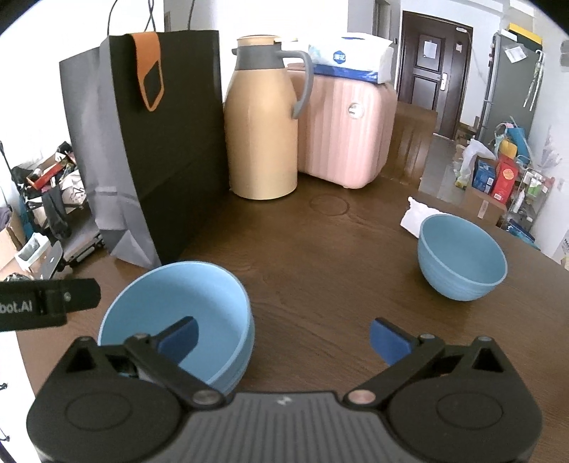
Input: From this vantage point, how far off is the white tissue located at (414, 216)?
Output: 477 mm
Input: Estimate depth: the black paper bag located at (149, 149).
Output: 267 mm
Input: how far away is the tan thermos jug located at (263, 135) from the camera in this shot
Output: 424 mm
Input: Can you tell if the pink case located at (344, 128) is more than 600 mm away from the camera? Reply YES or NO.
Output: NO
Input: If I'm looking through this camera, how far away is the deeper blue bowl located at (462, 258)?
Output: 366 mm
